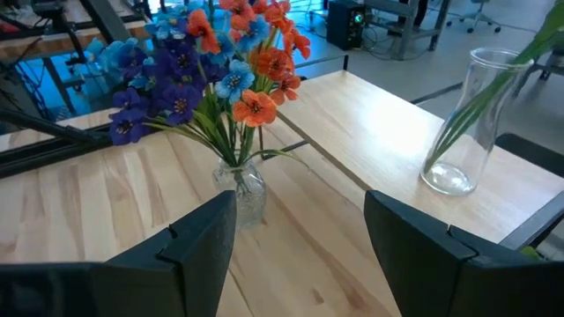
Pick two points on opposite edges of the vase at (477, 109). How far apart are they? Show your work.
True size ≈ 14.9 cm
Endpoints: (440, 191), (505, 50)
Size in the image = √((505 - 440)² + (191 - 50)²) = 155 px
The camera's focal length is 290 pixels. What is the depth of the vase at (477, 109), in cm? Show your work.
Distance from the camera = focal length · true size / size in the image = 290 · 14.9 / 155 = 27.9 cm
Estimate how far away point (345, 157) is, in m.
0.364
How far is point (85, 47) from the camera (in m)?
1.372
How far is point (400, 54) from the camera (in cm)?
314.2
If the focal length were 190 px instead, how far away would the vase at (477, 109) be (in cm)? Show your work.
Distance from the camera = focal length · true size / size in the image = 190 · 14.9 / 155 = 18.3 cm
